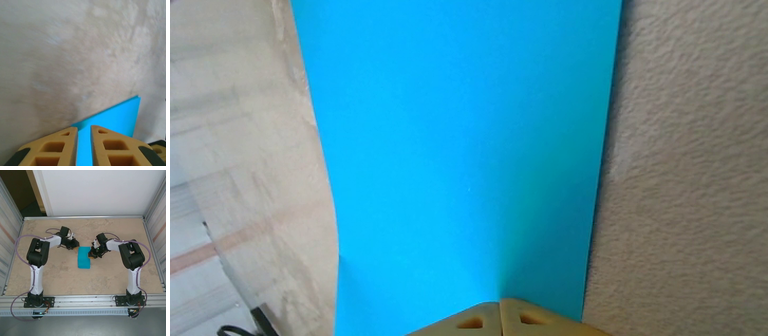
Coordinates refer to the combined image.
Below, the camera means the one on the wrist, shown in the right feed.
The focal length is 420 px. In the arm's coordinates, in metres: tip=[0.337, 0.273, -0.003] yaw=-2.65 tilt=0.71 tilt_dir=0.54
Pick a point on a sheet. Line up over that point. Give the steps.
Sheet: pixel (455, 97)
Going straight down, the gripper lands at: (508, 318)
Gap right in the image: about -0.012 m
Gap up in the image: about 0.050 m
Image right, in the arm's axes = (cos(yaw), sin(yaw)) = (cos(-2.65), sin(-2.65)) = (-0.882, -0.472)
Image up, in the arm's axes = (-sin(yaw), cos(yaw)) = (0.472, -0.882)
Move = gap right * image right + gap up * image up = -0.012 * (-0.882, -0.472) + 0.050 * (0.472, -0.882) = (0.034, -0.038) m
Target = tip + move = (0.337, 0.273) + (0.034, -0.038) = (0.371, 0.235) m
Length of the move = sqrt(0.034^2 + (-0.038)^2) = 0.051 m
Lined up already (within 0.02 m)? 0.051 >= 0.02, so no
